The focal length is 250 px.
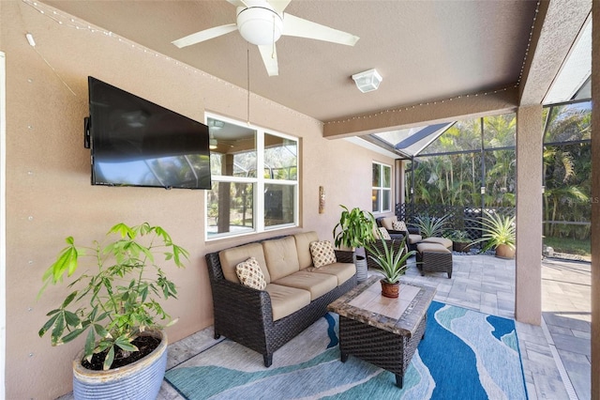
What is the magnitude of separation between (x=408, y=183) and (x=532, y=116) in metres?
5.84

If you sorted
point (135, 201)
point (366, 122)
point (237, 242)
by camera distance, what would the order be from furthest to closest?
point (366, 122) > point (237, 242) > point (135, 201)

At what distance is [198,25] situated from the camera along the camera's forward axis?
201cm

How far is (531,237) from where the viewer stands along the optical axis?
113 inches

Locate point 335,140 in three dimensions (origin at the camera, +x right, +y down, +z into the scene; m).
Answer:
(0.70, -1.19, 5.10)

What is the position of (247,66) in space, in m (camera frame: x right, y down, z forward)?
(-0.54, -1.37, 2.61)

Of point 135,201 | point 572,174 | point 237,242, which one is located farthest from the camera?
point 572,174

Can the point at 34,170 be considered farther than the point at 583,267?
No

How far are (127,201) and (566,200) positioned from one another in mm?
8891

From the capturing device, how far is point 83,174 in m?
1.98

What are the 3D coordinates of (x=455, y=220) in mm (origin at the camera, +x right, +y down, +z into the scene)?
(4330, 563, 7102)

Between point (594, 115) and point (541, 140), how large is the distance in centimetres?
261

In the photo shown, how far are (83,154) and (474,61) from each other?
3543 mm

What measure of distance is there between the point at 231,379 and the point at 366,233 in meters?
2.64

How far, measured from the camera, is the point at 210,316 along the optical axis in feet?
9.44

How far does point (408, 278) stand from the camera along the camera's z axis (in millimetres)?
4434

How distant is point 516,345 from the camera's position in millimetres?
2469

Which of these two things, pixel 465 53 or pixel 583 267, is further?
pixel 583 267

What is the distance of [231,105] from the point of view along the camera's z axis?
3.05 m

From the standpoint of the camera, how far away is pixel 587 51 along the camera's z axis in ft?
8.37

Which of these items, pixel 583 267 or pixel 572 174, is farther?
pixel 572 174

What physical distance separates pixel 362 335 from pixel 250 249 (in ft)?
4.85

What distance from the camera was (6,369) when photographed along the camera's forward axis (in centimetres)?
165
